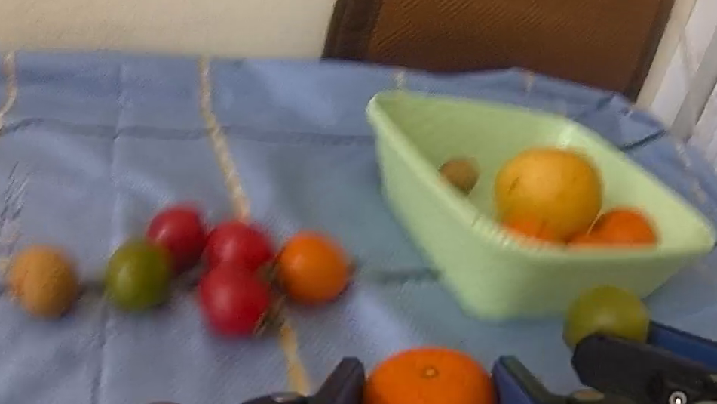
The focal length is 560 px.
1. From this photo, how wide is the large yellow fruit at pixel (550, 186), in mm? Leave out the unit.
42
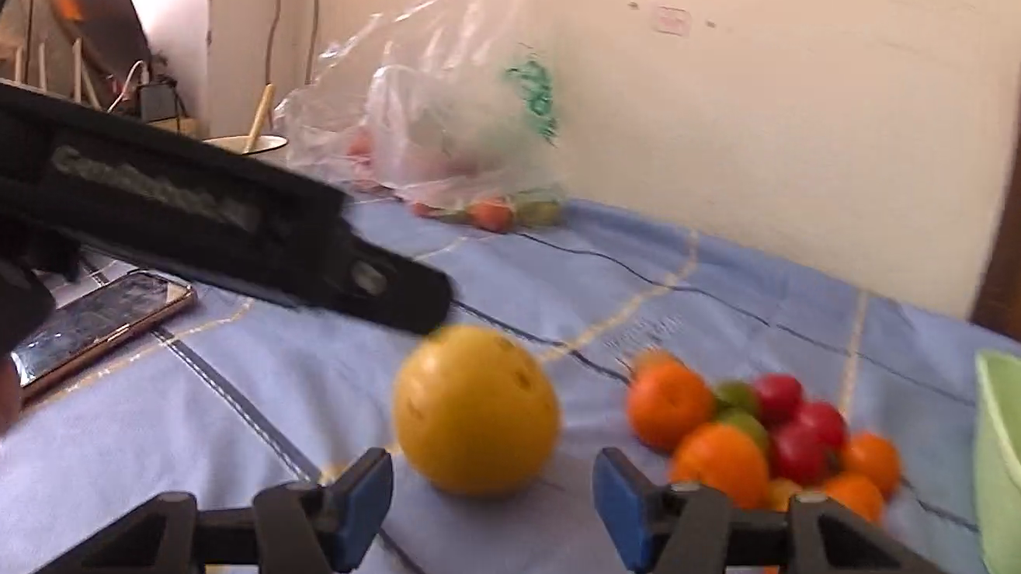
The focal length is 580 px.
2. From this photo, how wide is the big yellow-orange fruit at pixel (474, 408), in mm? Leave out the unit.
62
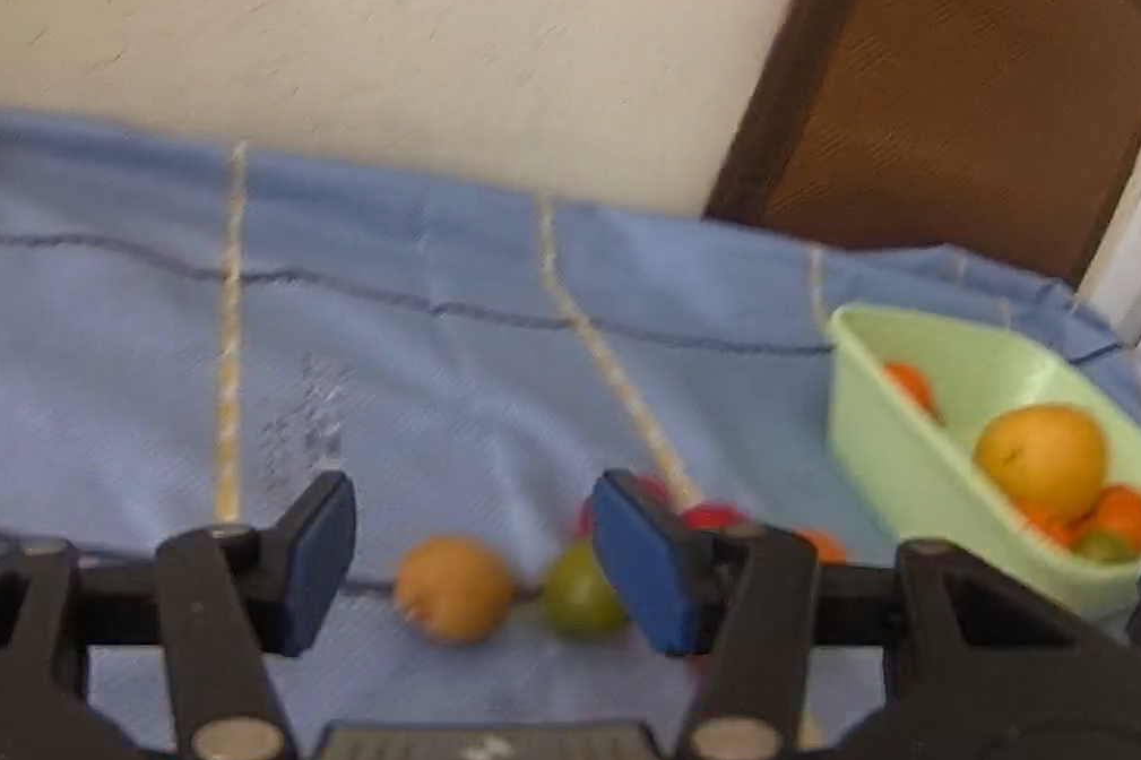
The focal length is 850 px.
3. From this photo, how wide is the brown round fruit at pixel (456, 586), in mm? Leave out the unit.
29
